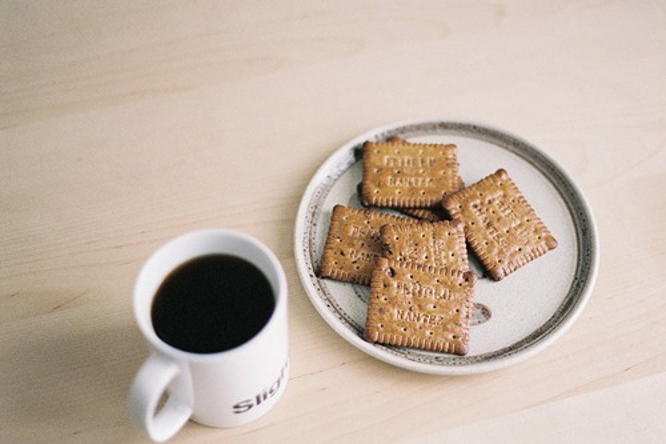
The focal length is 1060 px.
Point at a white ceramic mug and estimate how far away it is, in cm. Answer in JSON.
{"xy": [217, 371], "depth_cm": 54.3}
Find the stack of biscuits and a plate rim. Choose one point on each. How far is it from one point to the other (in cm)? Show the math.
Stack of biscuits: at (428, 242), depth ≈ 65.2 cm
Plate rim: at (458, 367), depth ≈ 60.8 cm
Difference in the image plane ≈ 7.2 cm
Depth difference = 65.2 - 60.8 = 4.4 cm
Straight-line distance = sqrt(difference in the image plane^2 + depth difference^2) = sqrt(7.2^2 + 4.4^2) = 8.4 cm
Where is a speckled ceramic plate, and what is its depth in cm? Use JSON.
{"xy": [500, 302], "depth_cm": 64.2}
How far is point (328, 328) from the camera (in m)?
0.644
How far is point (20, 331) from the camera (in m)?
0.645
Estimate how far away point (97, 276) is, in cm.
66.9
